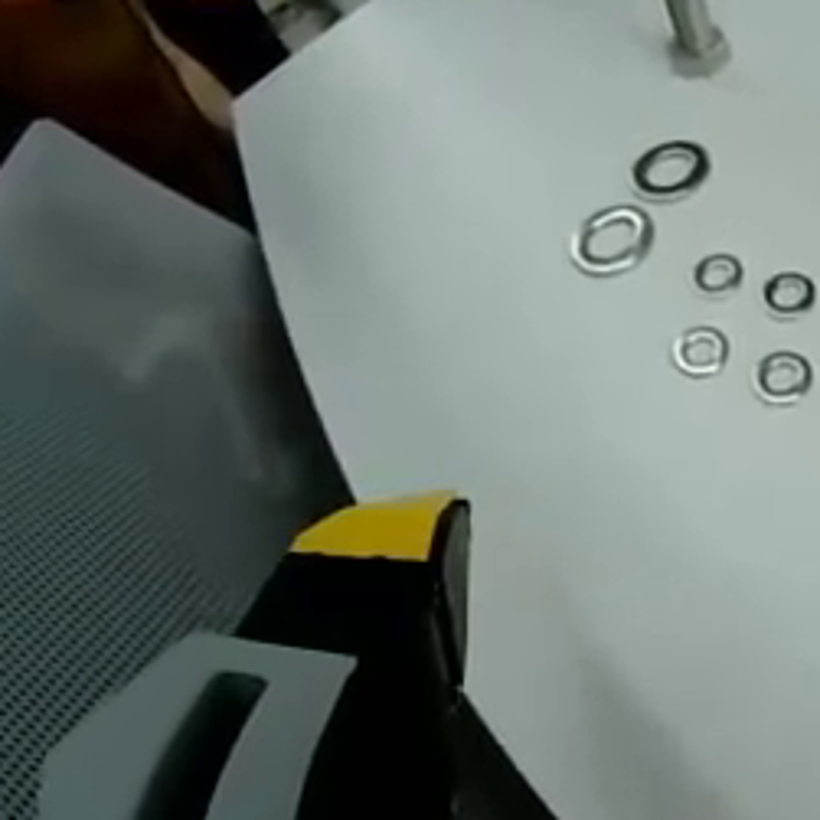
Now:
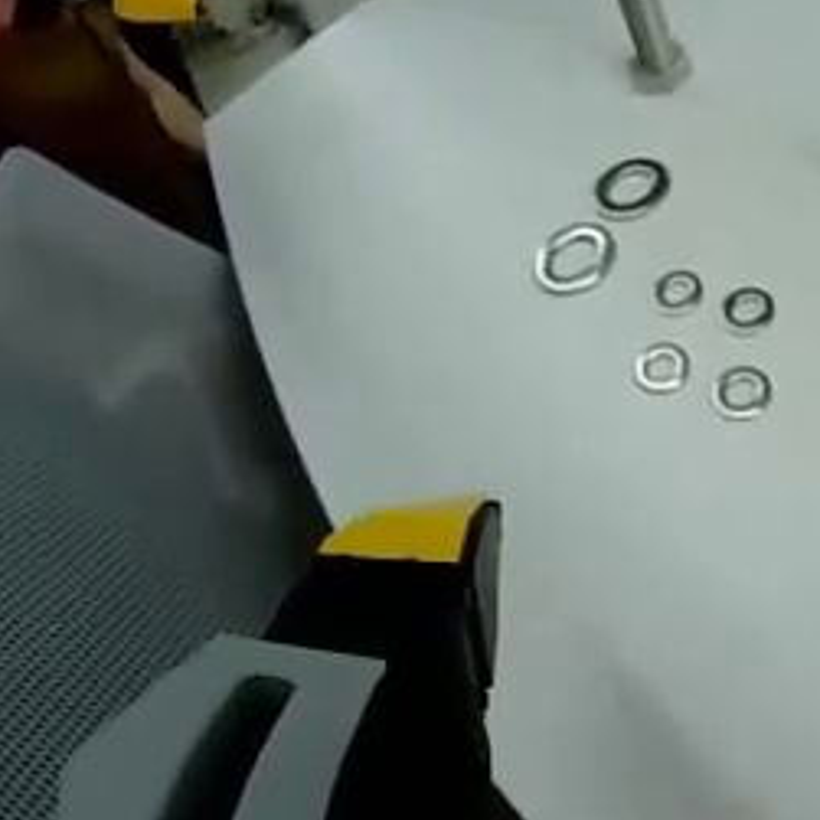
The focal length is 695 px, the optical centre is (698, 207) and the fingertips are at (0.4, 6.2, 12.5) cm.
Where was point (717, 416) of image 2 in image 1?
[756, 401]
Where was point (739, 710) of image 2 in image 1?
[767, 704]
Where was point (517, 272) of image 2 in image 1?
[553, 253]
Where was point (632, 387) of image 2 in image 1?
[670, 370]
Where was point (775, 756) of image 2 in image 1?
[800, 752]
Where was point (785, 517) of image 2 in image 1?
out of view
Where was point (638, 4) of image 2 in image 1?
out of view
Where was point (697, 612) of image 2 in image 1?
[728, 602]
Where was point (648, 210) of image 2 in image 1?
[687, 193]
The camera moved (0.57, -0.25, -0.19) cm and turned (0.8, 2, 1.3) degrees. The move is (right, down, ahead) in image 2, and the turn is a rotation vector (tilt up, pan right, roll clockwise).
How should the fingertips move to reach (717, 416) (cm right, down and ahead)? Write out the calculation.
Same point in image 1: (756, 401)
Lens distortion: small
With the camera's turn undone = (756, 401) rotated by (-0.8, -2, -1.3) degrees = (736, 410)
Parallax in x = 736 - 717 = 19 px
Pixels from centre = 736 - 698 = 38 px
Depth = (focal length * move right - pixels from centre * move ahead) / parallax = (695 * 0.57 - 38 * (-0.19)) / 19 = (396.15 - (-7.22)) / 19 = 403.37 / 19 = 21.2 cm
Right of the camera ~ 0.6 cm
Down from the camera ~ 6.6 cm
Offset = (right, down, depth) - fingertips = (0.6, 6.6, 21.2) - (0.4, 6.2, 12.5) = (0.2, 0.4, 8.7) cm
Between the fingers? no
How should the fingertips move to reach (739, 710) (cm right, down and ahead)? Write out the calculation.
Same point in image 1: (767, 704)
Lens distortion: too large to triangulate
Estimated depth ~ 15.2 cm
Right of the camera ~ 1.1 cm
Down from the camera ~ 13.6 cm
Offset = (right, down, depth) - fingertips = (1.1, 13.6, 15.2) - (0.4, 6.2, 12.5) = (0.7, 7.4, 2.7) cm
Between the fingers? no
